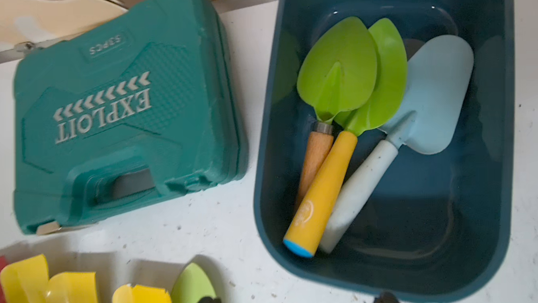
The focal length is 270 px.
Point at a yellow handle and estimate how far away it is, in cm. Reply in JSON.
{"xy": [322, 191], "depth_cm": 20.8}
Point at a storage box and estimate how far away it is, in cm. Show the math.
Position in the image: (498, 132)
Opposite edges: (263, 108), (514, 120)
Size in the image = sqrt((514 - 263)^2 + (120 - 108)^2) = 251 px
Real size: about 16.7 cm
Distance from the camera = focal length * real size / size in the image = 270 * 16.7 / 251 = 18.0 cm
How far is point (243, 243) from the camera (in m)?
0.27
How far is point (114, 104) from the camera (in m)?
0.26
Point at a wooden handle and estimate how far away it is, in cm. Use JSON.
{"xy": [336, 67], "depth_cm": 23.9}
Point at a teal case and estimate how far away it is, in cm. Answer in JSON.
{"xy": [125, 112], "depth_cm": 25.5}
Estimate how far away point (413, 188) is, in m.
0.23
